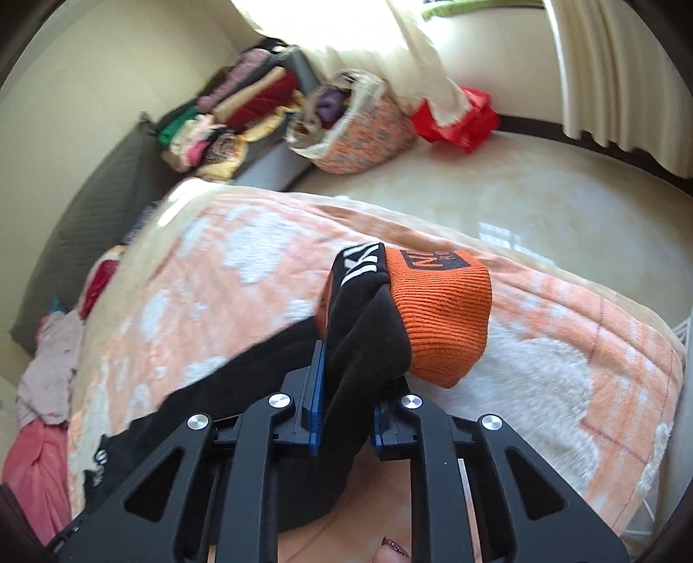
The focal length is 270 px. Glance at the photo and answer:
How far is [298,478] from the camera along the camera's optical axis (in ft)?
0.391

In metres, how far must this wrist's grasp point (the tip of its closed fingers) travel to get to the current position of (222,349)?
0.137

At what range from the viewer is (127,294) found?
574 mm

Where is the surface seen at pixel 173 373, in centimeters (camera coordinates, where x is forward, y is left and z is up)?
(23.5, 18.7, -9.7)

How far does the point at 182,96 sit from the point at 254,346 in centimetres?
237.1

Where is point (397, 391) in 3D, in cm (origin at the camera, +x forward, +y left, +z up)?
(8.6, -1.9, -3.8)

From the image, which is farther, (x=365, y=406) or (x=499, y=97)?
(x=499, y=97)

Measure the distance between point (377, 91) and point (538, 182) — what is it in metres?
0.780

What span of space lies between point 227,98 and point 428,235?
5.181 feet

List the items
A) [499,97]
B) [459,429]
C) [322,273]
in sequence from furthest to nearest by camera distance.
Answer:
[499,97]
[322,273]
[459,429]

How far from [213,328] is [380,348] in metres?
0.209

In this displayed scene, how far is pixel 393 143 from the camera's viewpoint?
1.121m

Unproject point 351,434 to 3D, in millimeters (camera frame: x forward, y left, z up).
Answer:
(88, -2, -56)

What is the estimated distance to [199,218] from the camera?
0.523m

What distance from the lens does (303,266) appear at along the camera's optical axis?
0.727ft

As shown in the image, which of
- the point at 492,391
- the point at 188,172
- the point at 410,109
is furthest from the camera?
the point at 188,172

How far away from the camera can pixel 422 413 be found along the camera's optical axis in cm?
7.0

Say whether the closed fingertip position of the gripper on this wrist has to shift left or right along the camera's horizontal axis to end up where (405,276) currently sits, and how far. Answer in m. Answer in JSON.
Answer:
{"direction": "right", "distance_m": 0.023}

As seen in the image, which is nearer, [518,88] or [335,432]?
[335,432]

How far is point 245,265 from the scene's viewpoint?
0.905 ft

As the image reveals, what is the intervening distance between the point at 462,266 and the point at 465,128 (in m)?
1.123

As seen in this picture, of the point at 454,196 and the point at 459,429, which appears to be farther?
the point at 454,196

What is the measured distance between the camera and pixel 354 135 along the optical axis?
3.481 feet

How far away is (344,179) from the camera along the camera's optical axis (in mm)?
1264

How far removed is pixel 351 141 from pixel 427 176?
383 mm

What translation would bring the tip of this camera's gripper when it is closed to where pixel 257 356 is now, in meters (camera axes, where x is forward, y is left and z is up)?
(0.050, 0.064, -0.016)

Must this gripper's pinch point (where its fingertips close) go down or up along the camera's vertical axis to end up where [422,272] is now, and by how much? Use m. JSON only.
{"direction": "up", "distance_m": 0.041}
